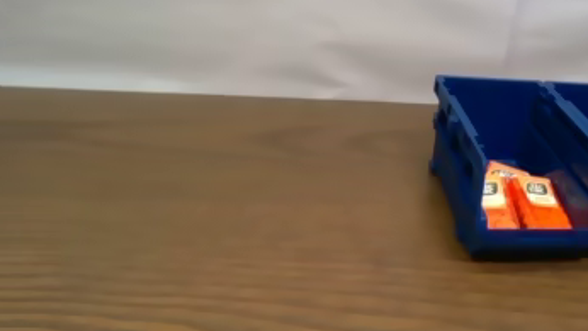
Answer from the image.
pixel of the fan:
can't see any fan
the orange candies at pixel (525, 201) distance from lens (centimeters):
38.9
